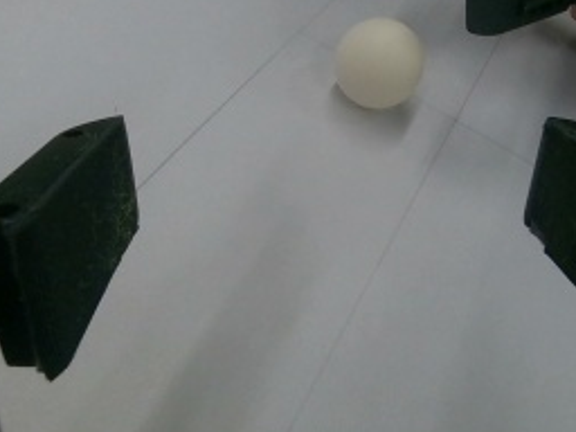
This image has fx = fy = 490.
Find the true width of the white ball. 0.037 meters
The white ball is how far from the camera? 0.205 meters
